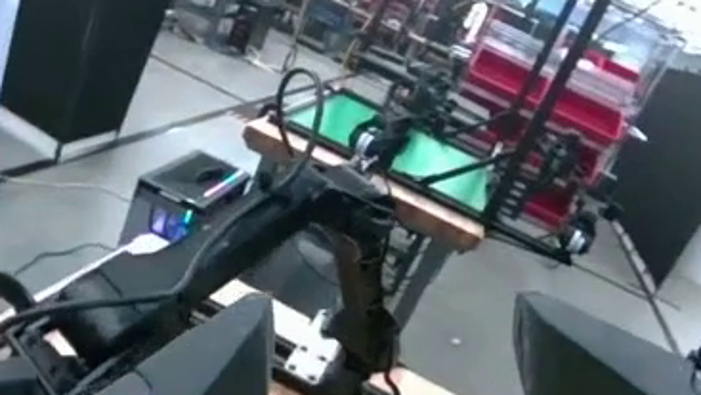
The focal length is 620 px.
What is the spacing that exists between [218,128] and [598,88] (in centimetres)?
274.3

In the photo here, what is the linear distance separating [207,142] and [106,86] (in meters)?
0.946

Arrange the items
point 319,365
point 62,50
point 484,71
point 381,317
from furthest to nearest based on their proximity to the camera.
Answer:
point 484,71 > point 62,50 > point 319,365 > point 381,317

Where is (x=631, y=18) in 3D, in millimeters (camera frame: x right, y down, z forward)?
(1891, -1208, 4197)

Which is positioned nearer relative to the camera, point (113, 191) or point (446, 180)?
point (446, 180)

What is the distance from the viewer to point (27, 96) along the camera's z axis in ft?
10.281

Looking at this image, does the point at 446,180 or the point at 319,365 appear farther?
the point at 446,180

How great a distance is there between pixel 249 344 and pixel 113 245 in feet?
8.897

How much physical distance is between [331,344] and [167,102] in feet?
12.798

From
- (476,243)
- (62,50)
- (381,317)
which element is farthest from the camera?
(62,50)

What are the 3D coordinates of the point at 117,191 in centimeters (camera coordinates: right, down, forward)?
(-114.5, -2.7, 302.8)

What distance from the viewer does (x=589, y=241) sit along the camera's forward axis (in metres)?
1.682

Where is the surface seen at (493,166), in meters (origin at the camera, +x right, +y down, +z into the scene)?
(0.512, -0.108, 2.226)

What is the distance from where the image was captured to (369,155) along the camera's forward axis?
189.4 cm

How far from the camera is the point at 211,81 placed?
5.263 m

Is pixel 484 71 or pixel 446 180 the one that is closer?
pixel 446 180

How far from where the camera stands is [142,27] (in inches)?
128.88

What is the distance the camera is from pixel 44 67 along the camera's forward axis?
10.031ft

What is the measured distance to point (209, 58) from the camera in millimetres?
5735

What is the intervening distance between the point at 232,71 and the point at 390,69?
2.799 meters

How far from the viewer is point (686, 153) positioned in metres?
4.421

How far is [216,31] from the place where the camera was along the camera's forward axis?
5838mm

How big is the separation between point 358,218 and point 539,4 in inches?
171.37
